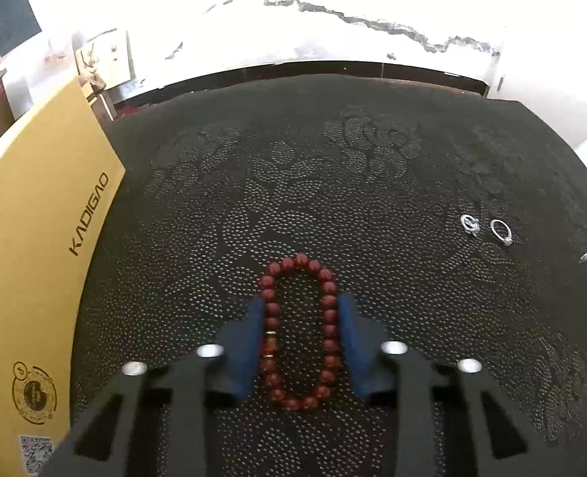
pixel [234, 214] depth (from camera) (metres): 0.17
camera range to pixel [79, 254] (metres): 0.13
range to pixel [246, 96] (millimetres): 260
